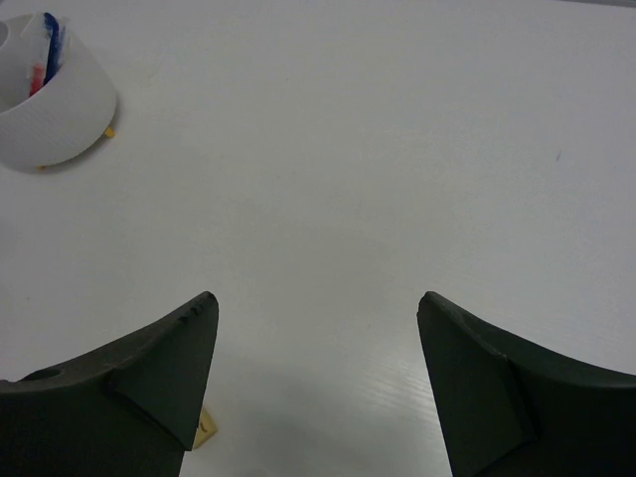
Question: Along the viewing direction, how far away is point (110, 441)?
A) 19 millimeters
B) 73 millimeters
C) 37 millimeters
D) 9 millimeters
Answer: B

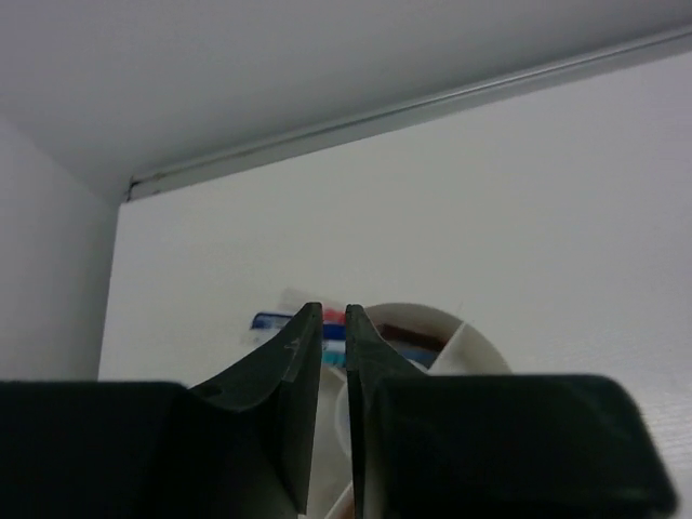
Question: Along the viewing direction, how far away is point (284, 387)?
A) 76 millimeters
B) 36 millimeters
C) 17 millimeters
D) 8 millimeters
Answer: A

